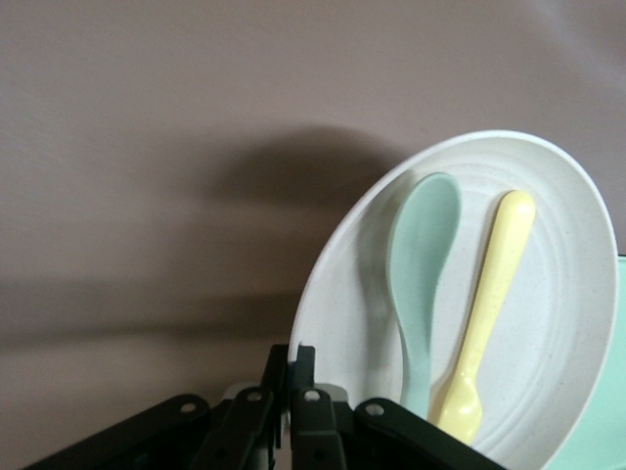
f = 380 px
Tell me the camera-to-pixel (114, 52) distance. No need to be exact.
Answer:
around 0.17 m
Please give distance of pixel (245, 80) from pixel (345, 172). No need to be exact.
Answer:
around 0.08 m
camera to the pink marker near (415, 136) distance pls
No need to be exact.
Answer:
I'd need a view that shows the pink marker, and this one doesn't.
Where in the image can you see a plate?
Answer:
(562, 323)
